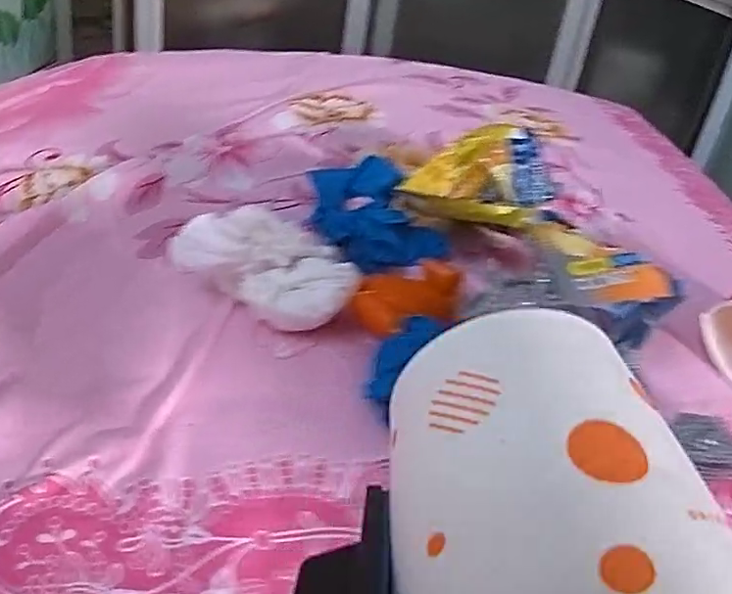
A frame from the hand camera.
How far off is the surface at (182,63) from whoever took this picture? 571 mm
closer one? the surface at (421,451) / the surface at (60,180) the surface at (421,451)
Can you tell if the surface at (584,289) is closer to the camera than the surface at (407,422)? (Y/N) N
